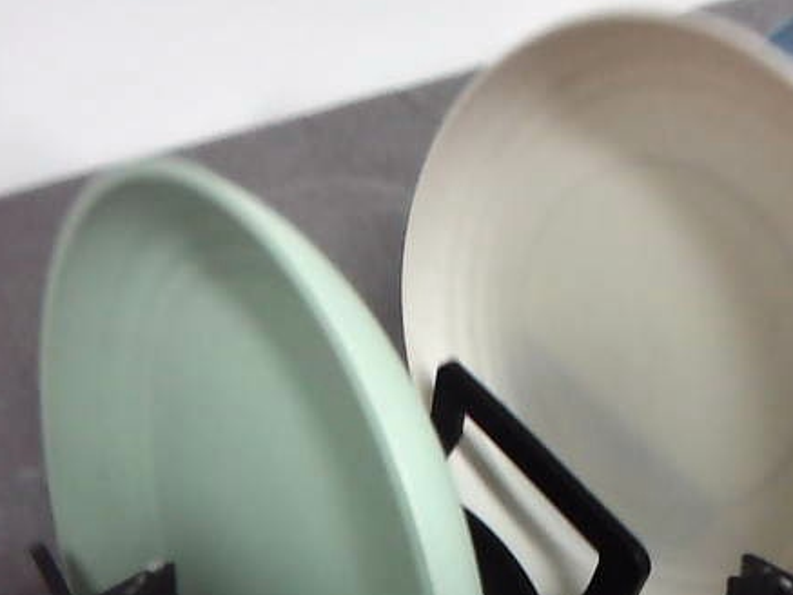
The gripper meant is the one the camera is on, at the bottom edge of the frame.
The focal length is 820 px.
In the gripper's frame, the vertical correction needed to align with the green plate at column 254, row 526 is 27 mm down.
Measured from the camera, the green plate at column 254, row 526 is 209 mm away.
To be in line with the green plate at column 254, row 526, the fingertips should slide 51 mm left.
